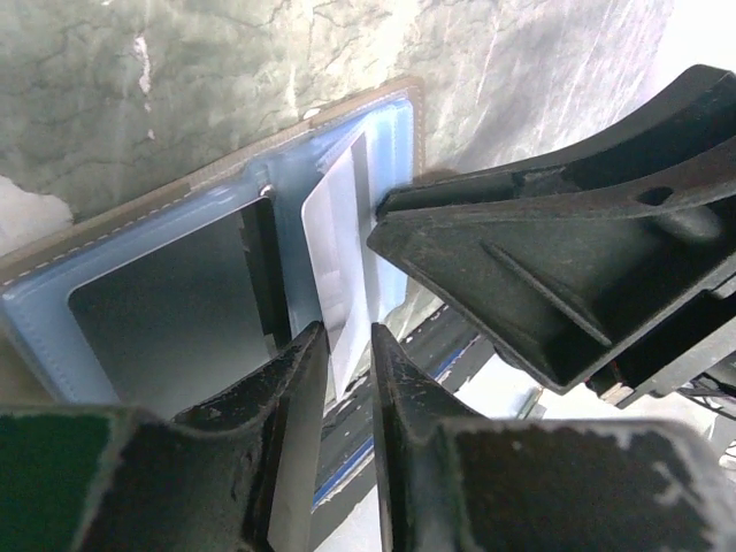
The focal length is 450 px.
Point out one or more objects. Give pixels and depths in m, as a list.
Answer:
- dark card (162, 334): 0.115 m
- white credit card (336, 254): 0.147 m

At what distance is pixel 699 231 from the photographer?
0.118m

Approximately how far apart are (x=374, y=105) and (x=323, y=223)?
0.049 m

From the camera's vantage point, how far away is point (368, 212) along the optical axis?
6.45 inches

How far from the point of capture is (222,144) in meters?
0.115

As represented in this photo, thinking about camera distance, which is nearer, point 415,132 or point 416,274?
point 416,274

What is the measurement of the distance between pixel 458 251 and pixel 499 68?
12.3 centimetres

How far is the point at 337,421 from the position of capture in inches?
8.96

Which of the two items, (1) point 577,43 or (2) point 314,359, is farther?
(1) point 577,43

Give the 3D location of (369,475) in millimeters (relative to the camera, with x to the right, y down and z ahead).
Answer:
(2, 124, 284)

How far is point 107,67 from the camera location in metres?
0.088

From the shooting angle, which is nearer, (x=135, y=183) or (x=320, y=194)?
(x=135, y=183)

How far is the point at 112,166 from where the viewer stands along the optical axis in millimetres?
96

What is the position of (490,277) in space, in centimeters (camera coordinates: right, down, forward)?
(3.9, 0.0, 14.4)

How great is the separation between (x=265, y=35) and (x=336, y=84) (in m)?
0.030

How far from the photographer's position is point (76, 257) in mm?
94

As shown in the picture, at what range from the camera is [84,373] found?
10.3 centimetres

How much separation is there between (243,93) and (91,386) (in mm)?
80
